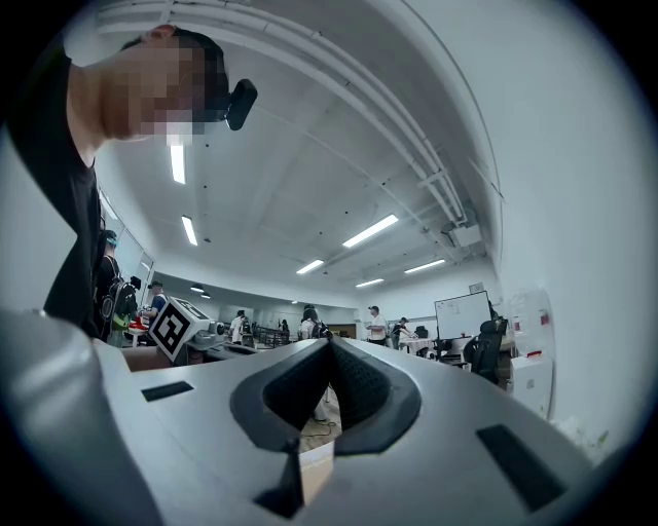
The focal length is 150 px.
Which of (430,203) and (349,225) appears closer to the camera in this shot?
(430,203)

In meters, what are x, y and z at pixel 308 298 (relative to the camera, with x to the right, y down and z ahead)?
(-0.789, 1.350, 5.621)

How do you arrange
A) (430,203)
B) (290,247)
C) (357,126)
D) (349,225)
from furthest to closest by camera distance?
(290,247) > (349,225) > (430,203) > (357,126)

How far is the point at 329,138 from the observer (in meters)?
1.97

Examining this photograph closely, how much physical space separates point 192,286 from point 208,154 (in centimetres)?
513.4

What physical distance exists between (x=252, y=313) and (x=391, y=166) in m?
6.07

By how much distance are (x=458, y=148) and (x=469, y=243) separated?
233.7cm

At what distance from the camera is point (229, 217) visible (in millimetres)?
3641

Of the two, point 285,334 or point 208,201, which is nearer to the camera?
point 208,201

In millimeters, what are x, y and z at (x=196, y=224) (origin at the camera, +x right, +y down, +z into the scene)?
(-3980, -1123, 3733)

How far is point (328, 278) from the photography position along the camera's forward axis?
6185 millimetres

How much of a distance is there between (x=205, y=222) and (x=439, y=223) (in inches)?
243.11

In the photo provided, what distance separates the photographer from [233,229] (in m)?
4.13

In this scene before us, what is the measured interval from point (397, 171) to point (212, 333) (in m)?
3.02

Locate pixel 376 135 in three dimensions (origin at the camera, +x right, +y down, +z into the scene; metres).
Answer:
(0.678, -1.856, 1.846)

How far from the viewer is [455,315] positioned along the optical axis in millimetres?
2773

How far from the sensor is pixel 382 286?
20.490 ft

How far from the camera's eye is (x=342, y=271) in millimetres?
6067

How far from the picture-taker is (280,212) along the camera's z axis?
3.54m

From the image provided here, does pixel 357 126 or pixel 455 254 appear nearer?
pixel 357 126

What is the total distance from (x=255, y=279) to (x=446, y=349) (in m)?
6.48

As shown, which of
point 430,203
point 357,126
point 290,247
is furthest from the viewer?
point 290,247

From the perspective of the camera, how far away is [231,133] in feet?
5.79
